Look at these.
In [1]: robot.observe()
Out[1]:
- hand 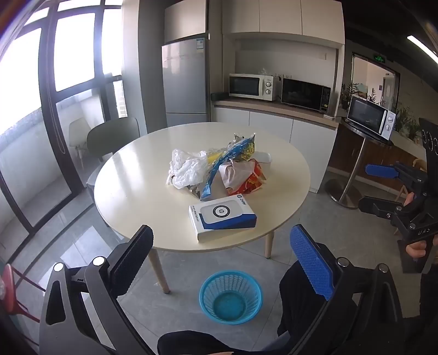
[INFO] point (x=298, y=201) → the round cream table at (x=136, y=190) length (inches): 16.2
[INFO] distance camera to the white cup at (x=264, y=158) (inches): 17.6
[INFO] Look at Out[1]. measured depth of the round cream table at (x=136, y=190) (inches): 16.4
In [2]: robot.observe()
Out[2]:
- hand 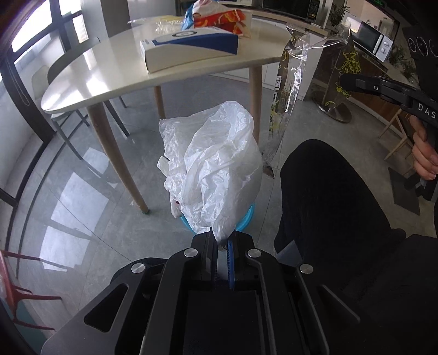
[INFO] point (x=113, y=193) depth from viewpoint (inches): 33.1
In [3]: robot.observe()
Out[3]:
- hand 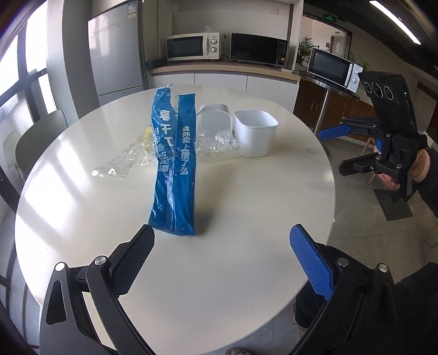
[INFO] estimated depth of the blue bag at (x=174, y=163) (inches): 7.9
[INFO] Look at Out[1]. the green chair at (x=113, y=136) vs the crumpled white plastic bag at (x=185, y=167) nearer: crumpled white plastic bag
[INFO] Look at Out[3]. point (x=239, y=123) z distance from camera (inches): 9.0
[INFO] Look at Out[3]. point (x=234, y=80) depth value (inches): 41.7
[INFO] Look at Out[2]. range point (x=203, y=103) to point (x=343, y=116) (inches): 49.3
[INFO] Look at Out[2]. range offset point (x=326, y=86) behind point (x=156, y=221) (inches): 24.4
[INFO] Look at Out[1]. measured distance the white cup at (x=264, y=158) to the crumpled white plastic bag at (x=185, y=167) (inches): 8.3
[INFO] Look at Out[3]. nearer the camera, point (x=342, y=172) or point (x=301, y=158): point (x=342, y=172)
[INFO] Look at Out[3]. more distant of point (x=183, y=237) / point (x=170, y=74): point (x=170, y=74)
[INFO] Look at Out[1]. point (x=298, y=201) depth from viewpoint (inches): 14.7
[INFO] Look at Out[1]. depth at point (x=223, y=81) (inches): 61.0
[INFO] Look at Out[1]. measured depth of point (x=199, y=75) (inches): 51.6
